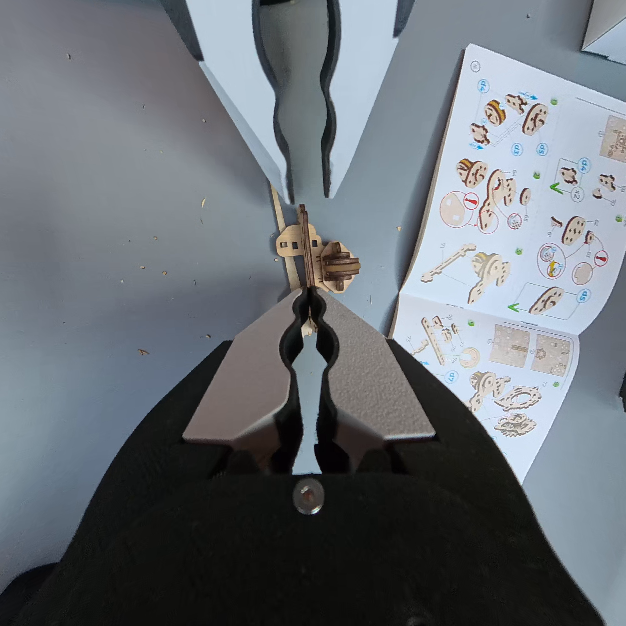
estimated 3D distance, the spot at (382,173) to the thin pale wooden strip at (292,271): 8 cm
straight-line distance the assembly at (306,250) to the spot at (312,211): 3 cm
distance from the spot at (598,220) to the spot at (66,381): 36 cm
camera-to-assembly at (306,250) distance: 15 cm
measured depth of the spot at (493,130): 16 cm
the thin pale wooden strip at (292,271) camera depth: 17 cm
